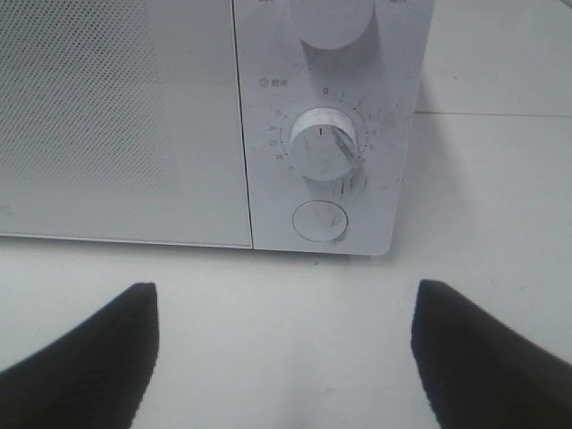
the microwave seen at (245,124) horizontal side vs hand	left
